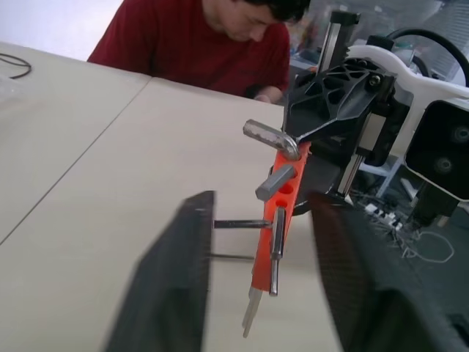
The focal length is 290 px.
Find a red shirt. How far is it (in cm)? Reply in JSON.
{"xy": [157, 38], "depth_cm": 71.3}
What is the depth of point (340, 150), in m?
0.170
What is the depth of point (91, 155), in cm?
37.6
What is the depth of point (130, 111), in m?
0.503
